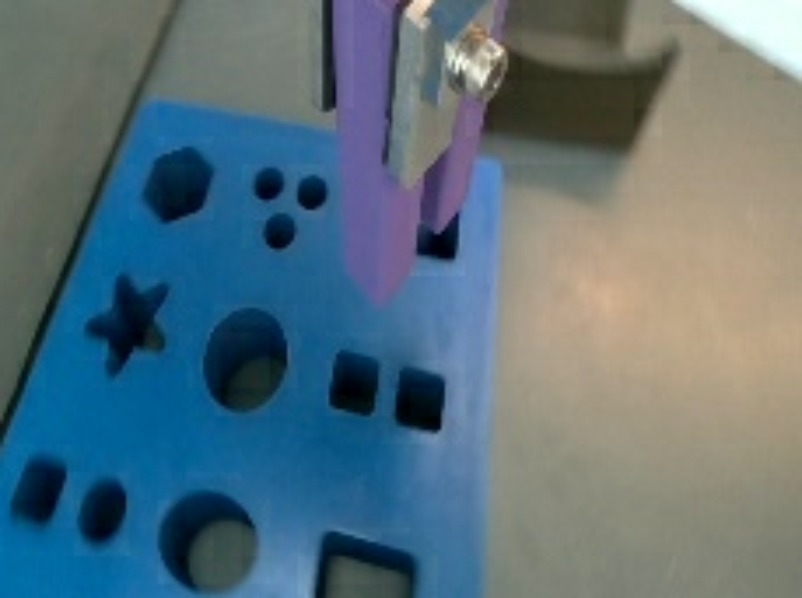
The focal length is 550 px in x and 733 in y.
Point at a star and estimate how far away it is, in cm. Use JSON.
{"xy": [127, 326], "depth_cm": 31.7}
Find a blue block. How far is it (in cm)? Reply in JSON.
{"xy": [211, 246], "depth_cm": 30.8}
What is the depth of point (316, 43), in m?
0.143
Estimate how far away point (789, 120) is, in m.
0.391
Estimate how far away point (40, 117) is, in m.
0.350
